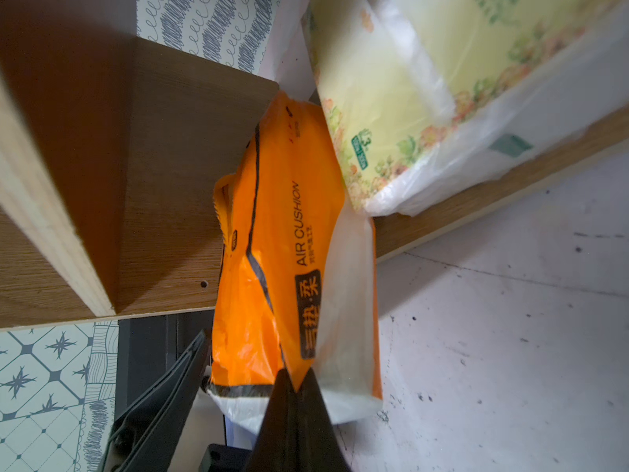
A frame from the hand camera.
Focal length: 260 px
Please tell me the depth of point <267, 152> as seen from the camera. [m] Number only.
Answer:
0.113
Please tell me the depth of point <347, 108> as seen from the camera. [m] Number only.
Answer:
0.120
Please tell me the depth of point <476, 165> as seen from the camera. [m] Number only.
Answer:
0.094
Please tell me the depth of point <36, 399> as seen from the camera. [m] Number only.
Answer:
0.483
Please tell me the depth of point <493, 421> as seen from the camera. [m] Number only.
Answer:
0.134
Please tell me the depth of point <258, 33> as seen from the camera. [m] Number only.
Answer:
0.401
